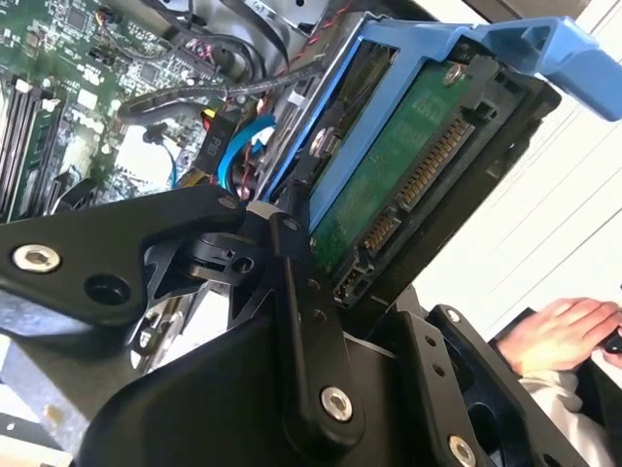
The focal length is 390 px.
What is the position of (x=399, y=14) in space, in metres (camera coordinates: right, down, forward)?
(0.040, -0.097, 0.169)

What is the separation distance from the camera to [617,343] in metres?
0.573

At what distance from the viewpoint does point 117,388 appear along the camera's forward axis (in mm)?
63

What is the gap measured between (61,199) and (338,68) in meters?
0.236

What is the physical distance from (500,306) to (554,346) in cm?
21.0

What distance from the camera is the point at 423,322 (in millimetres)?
104

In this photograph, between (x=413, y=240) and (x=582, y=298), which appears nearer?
(x=413, y=240)

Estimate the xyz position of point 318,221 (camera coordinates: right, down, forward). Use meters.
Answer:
(0.003, -0.004, 0.135)

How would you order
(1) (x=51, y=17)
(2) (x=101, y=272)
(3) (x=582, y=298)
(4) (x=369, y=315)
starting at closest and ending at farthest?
1. (2) (x=101, y=272)
2. (4) (x=369, y=315)
3. (1) (x=51, y=17)
4. (3) (x=582, y=298)

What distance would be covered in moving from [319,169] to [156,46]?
22.0 cm

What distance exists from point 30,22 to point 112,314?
0.333 meters

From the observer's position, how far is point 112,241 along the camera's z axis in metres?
0.077

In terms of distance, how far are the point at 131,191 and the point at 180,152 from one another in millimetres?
63

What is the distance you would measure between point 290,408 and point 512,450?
56mm

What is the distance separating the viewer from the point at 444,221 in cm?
9.8

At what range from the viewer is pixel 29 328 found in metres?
0.062

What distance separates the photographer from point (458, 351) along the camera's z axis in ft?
0.358

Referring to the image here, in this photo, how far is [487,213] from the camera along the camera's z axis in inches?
15.25

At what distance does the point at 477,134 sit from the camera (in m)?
0.088

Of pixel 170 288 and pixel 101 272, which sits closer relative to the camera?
pixel 101 272

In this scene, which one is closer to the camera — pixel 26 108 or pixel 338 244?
pixel 338 244

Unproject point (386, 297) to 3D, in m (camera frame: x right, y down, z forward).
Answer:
(0.022, 0.019, 0.111)

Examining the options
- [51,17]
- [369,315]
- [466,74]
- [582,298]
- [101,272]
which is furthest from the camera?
[582,298]
